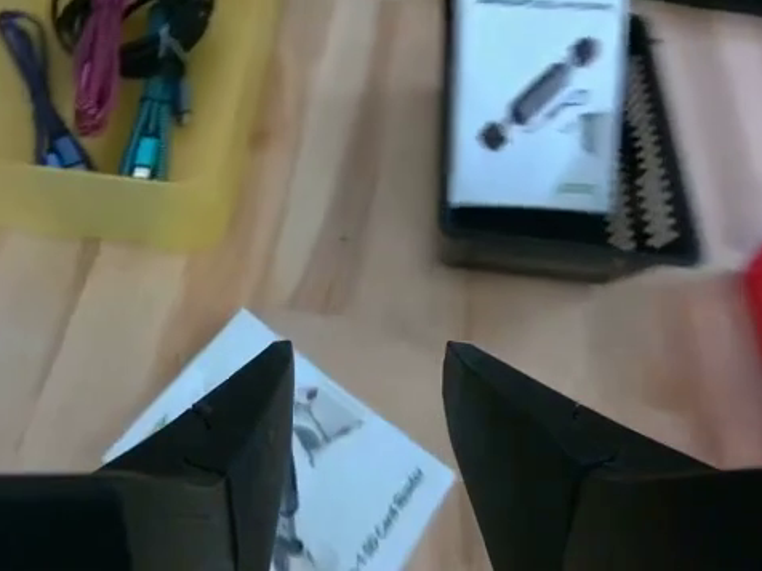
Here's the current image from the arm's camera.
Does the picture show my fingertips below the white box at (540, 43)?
Yes.
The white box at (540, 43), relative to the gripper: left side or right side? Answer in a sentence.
The side of the gripper that the white box at (540, 43) is on is the right.
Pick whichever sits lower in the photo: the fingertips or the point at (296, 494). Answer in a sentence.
In the photo, the point at (296, 494) appears lower than the fingertips.
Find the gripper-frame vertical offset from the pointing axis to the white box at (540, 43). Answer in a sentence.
The gripper's vertical error to the white box at (540, 43), expressed in its own frame, is 7.4 cm up.
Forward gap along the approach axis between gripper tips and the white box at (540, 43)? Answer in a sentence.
Moving straight along its axis, the tool tip reaches the level of the white box at (540, 43) after 17.3 cm.
